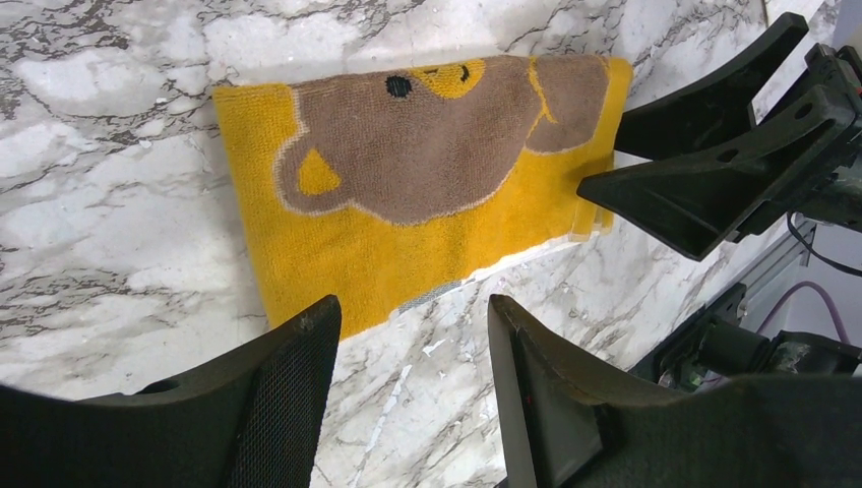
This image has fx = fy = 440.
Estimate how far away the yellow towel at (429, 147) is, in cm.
23.1
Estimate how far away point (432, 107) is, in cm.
20.9
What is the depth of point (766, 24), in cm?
41.9
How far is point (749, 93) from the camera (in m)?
0.257
